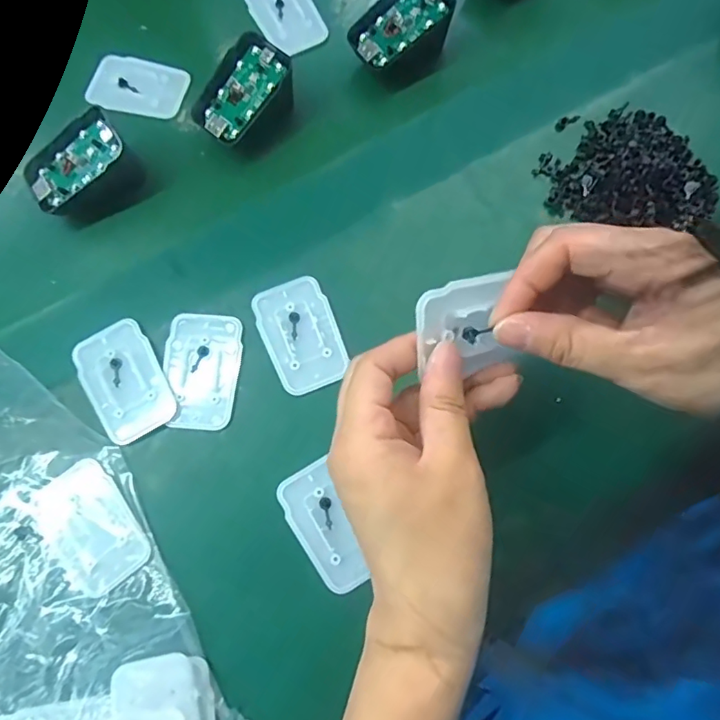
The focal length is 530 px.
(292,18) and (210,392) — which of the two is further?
(292,18)

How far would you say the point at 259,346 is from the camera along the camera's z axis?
1.062 feet

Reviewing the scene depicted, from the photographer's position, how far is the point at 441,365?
22.2 centimetres

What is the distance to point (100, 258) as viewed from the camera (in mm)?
347

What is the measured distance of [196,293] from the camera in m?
0.339

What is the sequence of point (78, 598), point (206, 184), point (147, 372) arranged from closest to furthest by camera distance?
point (78, 598) < point (147, 372) < point (206, 184)

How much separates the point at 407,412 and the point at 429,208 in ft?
0.566

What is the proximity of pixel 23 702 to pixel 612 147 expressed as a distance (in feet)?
1.550

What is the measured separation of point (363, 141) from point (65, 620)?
34.4 cm

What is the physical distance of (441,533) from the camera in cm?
19.2

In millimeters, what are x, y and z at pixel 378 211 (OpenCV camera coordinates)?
(13, -102, 363)

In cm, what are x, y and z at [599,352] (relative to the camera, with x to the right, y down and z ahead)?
(9.6, -0.3, 21.3)

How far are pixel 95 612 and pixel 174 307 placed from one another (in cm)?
17.6

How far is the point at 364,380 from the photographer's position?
21.4 centimetres

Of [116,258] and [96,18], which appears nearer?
[116,258]

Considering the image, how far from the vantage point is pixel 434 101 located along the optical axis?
37.5 cm

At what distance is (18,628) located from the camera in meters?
0.282

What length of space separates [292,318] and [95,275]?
0.133m

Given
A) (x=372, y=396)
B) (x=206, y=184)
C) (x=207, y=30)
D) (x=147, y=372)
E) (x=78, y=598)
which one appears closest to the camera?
(x=372, y=396)

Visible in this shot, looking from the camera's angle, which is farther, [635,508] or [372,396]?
[635,508]

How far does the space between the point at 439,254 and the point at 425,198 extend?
0.125 ft

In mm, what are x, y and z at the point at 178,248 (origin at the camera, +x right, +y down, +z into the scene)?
(-120, -74, 351)

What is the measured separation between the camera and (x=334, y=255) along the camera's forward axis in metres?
0.359
